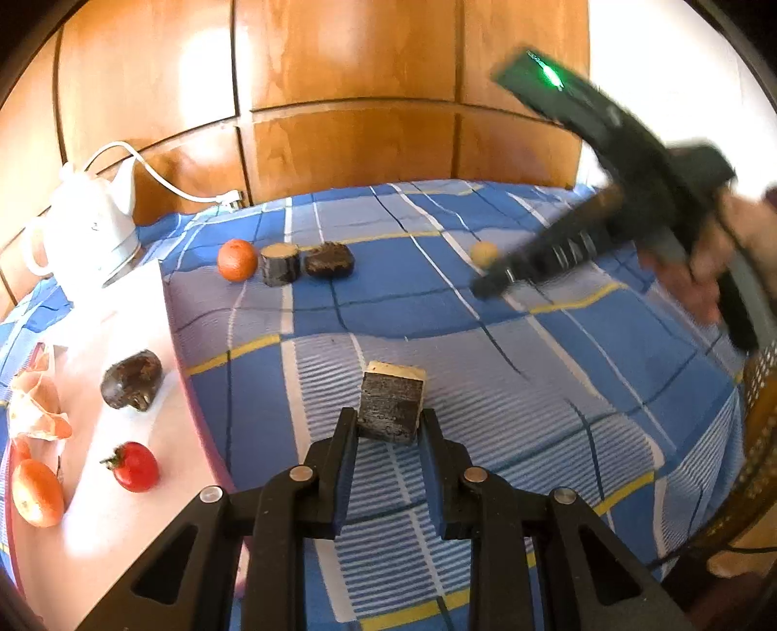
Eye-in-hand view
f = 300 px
(1) Estimate the dark brown fruit at column 330, row 259's real width, not how big it looks in the image.
[A] 41 mm
[B] 191 mm
[C] 89 mm
Solution: A
